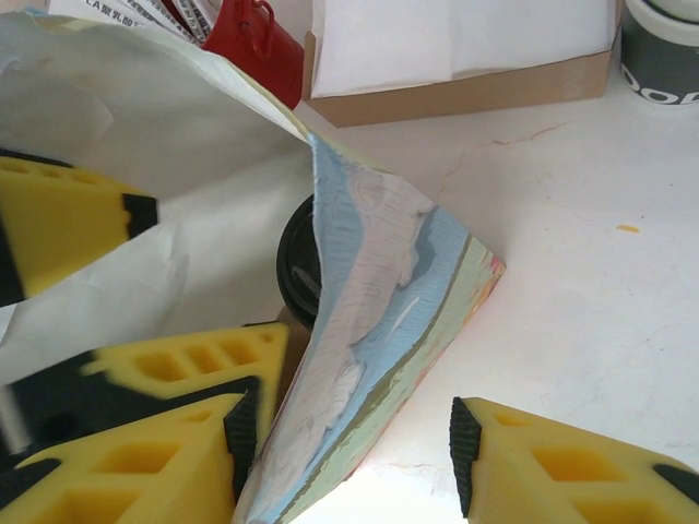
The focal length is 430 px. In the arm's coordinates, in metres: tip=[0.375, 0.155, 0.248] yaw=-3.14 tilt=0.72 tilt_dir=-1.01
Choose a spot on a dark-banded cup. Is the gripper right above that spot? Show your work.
Dark-banded cup: at (661, 60)
Going straight down, the gripper lands at: (490, 347)
Gap right in the picture ≈ 0.096 m
Gap up in the picture ≈ 0.153 m
Picture right, in the arm's axes = (cos(yaw), sin(yaw)) = (cos(-3.14), sin(-3.14)) = (-1.000, -0.002)
Picture up, in the arm's axes = (-sin(yaw), cos(yaw)) = (0.002, -1.000)
Move = gap right × picture right + gap up × picture up = 0.096 × (-1.000, -0.002) + 0.153 × (0.002, -1.000) = (-0.096, -0.153) m
Target = tip + move = (0.375, 0.155) + (-0.096, -0.153) = (0.279, 0.002) m
Length of the move = √((-0.096)² + (-0.153)²) = 0.181 m
Lined up (within 0.02 m)? 0.181 ≥ 0.02, so no
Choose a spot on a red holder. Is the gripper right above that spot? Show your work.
Red holder: at (257, 44)
Going straight down, the gripper lands at: (490, 347)
Gap right in the picture ≈ -0.155 m
Gap up in the picture ≈ 0.228 m
Picture right, in the arm's axes = (cos(yaw), sin(yaw)) = (cos(-3.14), sin(-3.14)) = (-1.000, -0.002)
Picture up, in the arm's axes = (-sin(yaw), cos(yaw)) = (0.002, -1.000)
Move = gap right × picture right + gap up × picture up = -0.155 × (-1.000, -0.002) + 0.228 × (0.002, -1.000) = (0.155, -0.228) m
Target = tip + move = (0.375, 0.155) + (0.155, -0.228) = (0.530, -0.073) m
Length of the move = √(0.155² + (-0.228)²) = 0.276 m
Lined up (within 0.02 m)? 0.276 ≥ 0.02, so no
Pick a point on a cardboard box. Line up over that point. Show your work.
Cardboard box: at (458, 93)
Going straight down, the gripper lands at: (490, 347)
Gap right in the picture ≈ -0.013 m
Gap up in the picture ≈ 0.177 m
Picture right, in the arm's axes = (cos(yaw), sin(yaw)) = (cos(-3.14), sin(-3.14)) = (-1.000, -0.002)
Picture up, in the arm's axes = (-sin(yaw), cos(yaw)) = (0.002, -1.000)
Move = gap right × picture right + gap up × picture up = -0.013 × (-1.000, -0.002) + 0.177 × (0.002, -1.000) = (0.013, -0.177) m
Target = tip + move = (0.375, 0.155) + (0.013, -0.177) = (0.388, -0.022) m
Length of the move = √(0.013² + (-0.177)²) = 0.177 m
Lined up before the move (within 0.02 m)? 0.177 ≥ 0.02, so no
